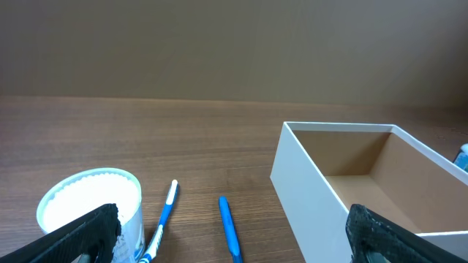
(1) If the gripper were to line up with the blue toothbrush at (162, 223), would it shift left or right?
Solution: left
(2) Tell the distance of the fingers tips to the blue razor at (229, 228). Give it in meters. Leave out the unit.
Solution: 0.198
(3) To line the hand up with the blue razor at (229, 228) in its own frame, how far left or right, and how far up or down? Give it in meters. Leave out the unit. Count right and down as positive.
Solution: [-0.005, 0.150]
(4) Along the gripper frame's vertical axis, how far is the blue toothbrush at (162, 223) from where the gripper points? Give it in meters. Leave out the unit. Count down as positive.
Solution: 0.146
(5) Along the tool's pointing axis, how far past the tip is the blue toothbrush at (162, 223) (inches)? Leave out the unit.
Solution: 5.1
